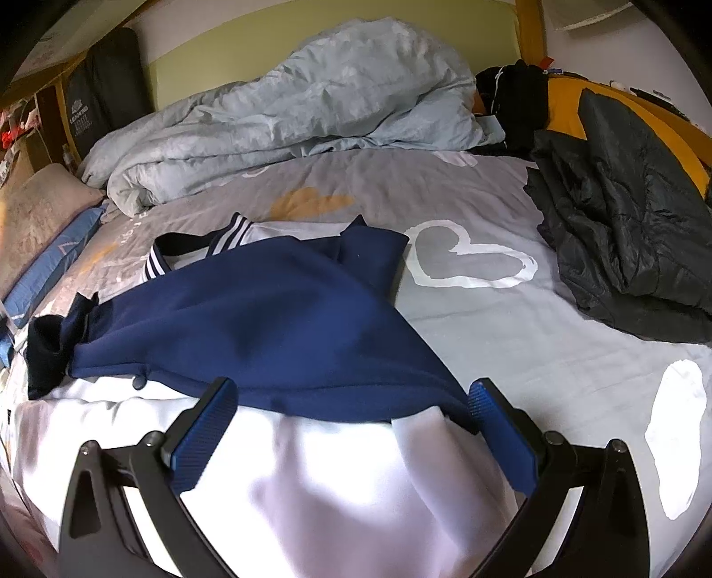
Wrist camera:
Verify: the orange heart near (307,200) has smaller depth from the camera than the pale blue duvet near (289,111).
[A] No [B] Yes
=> B
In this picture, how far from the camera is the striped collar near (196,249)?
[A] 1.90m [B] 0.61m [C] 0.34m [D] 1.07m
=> C
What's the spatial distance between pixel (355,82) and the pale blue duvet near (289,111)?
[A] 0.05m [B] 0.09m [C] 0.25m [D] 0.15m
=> D
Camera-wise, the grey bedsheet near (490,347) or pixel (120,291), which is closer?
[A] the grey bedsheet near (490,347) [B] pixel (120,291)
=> A
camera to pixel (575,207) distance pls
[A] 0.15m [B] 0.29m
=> A
